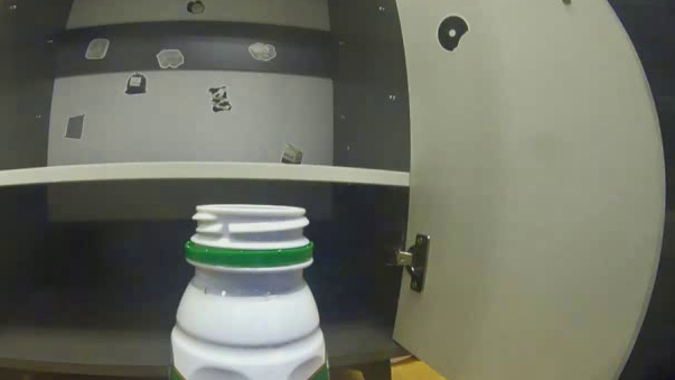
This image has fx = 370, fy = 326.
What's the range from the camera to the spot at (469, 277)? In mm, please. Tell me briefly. Maybe 280 mm.
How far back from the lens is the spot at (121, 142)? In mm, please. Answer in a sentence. It's 505 mm away.
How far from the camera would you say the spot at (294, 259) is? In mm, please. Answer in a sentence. I'd say 94 mm.
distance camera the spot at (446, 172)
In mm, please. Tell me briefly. Depth: 323 mm.
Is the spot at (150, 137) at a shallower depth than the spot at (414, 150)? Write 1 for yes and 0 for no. 0
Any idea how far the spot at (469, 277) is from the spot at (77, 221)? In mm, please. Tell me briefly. Somewhere around 535 mm.
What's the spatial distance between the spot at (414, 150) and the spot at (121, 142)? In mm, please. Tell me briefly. Looks like 448 mm.
